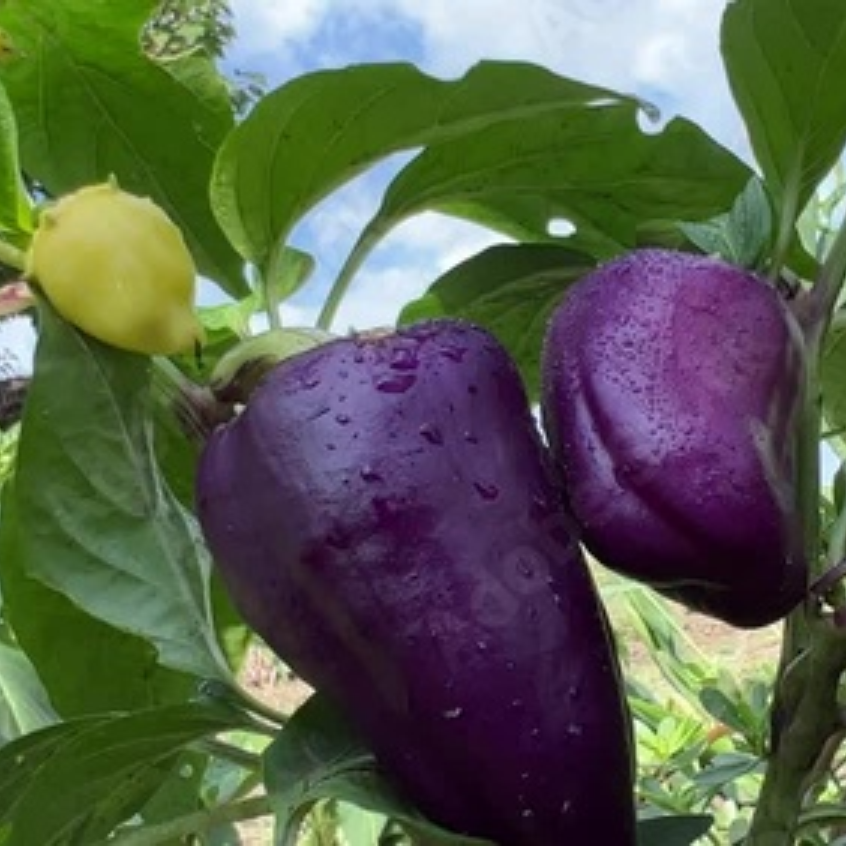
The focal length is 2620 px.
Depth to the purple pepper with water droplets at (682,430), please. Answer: 20.3 in
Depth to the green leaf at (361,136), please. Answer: 24.7 in
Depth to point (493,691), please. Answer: 19.9 in
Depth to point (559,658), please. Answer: 20.2 in
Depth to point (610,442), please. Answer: 20.5 in
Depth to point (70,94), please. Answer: 24.9 in
